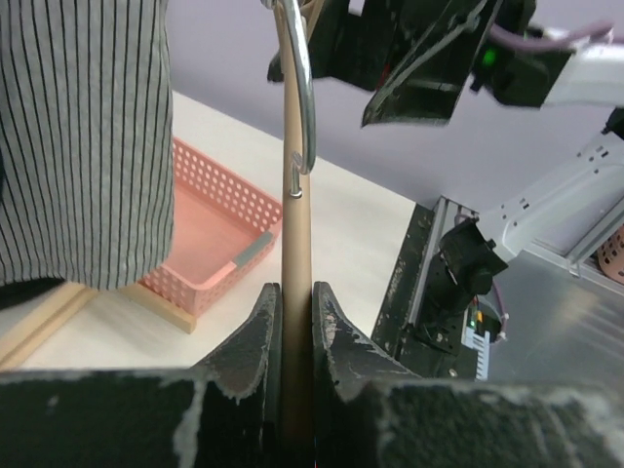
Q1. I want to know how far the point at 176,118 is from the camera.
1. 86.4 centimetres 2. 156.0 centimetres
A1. 1. 86.4 centimetres

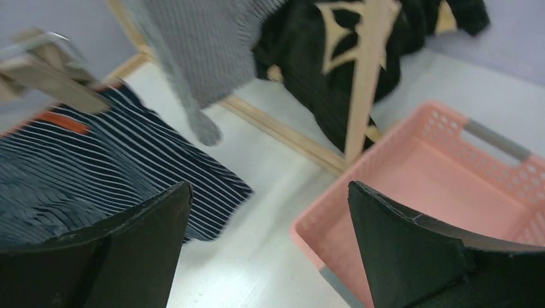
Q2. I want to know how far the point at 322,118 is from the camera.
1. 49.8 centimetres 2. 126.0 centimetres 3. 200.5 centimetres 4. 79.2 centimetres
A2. 1. 49.8 centimetres

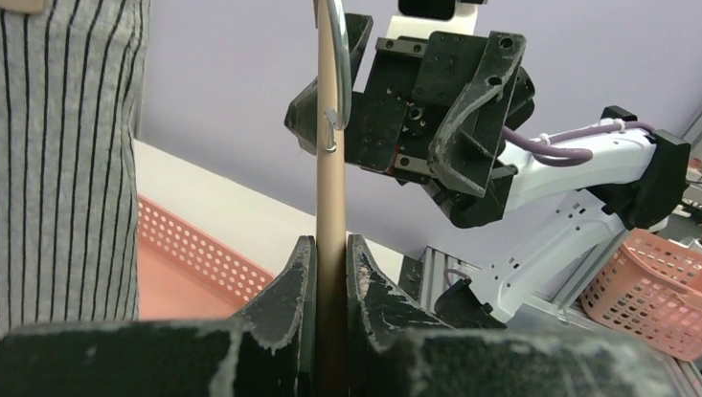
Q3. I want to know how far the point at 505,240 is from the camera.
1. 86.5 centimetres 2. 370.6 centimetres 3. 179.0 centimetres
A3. 1. 86.5 centimetres

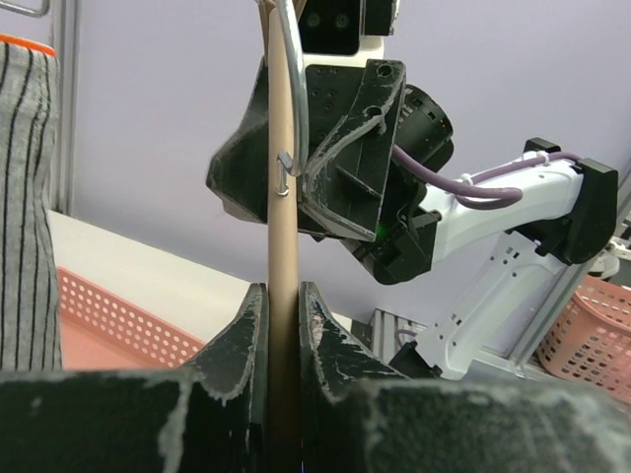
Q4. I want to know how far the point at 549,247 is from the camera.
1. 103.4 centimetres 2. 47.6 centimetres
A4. 2. 47.6 centimetres

